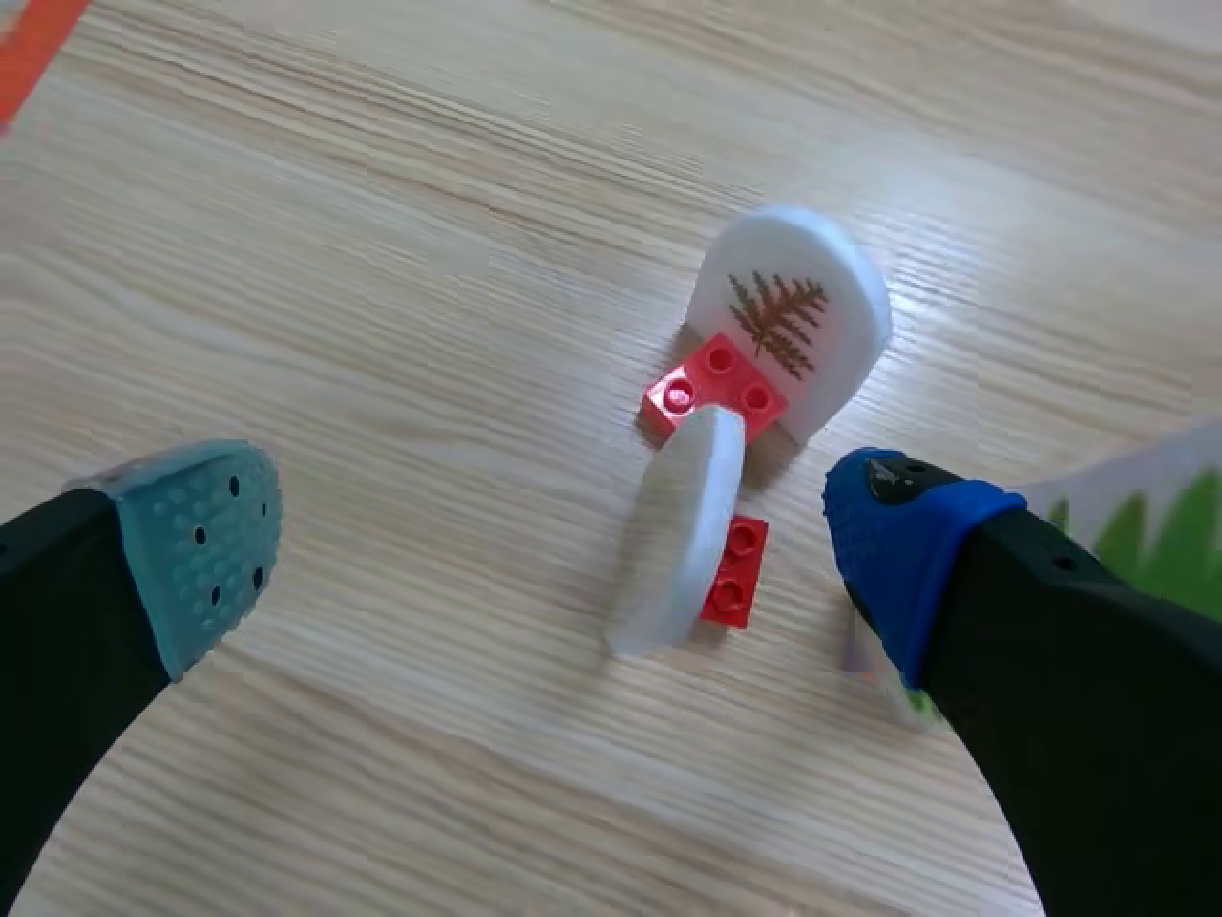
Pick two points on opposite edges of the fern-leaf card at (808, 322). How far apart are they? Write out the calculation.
Physical size ≈ 5.4 cm
Endpoints: (724, 232), (862, 381)
Size in the image = sqrt((862 - 724)^2 + (381 - 232)^2) = 203 px
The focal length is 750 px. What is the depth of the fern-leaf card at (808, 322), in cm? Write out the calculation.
Depth = focal length * physical size / size in the image = 750 * 5.4 / 203 = 20.0 cm
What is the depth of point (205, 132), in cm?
26.5
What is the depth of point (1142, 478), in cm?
24.8
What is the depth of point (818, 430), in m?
0.25
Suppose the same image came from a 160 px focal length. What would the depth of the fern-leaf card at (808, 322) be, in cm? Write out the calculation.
Depth = focal length * physical size / size in the image = 160 * 5.4 / 203 = 4.3 cm
